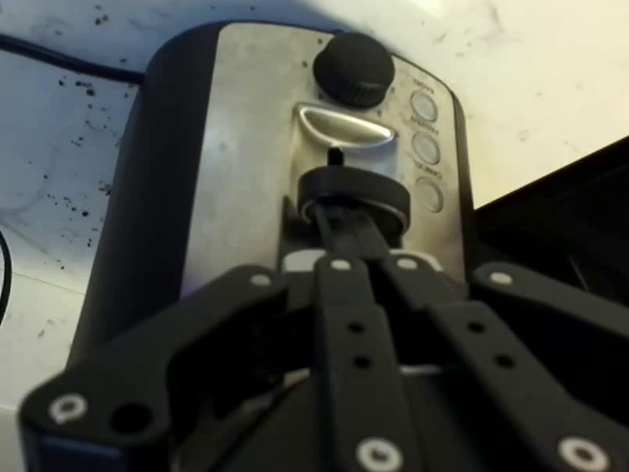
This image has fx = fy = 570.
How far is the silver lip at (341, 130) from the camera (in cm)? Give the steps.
True size ~ 3.8 cm
Edge pixels: (297, 117), (389, 144)
Apparent size = sqrt((389 - 297)**2 + (144 - 117)**2) = 96 px
Distance = focal length * true size / apparent size = 570 * 3.8 / 96 = 22.6 cm
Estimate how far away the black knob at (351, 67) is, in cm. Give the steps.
True size ~ 2.9 cm
Edge pixels: (320, 52), (388, 86)
Apparent size = sqrt((388 - 320)**2 + (86 - 52)**2) = 76 px
Distance = focal length * true size / apparent size = 570 * 2.9 / 76 = 21.8 cm
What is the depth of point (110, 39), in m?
0.266
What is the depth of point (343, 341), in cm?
9.4
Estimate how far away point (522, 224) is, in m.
0.356
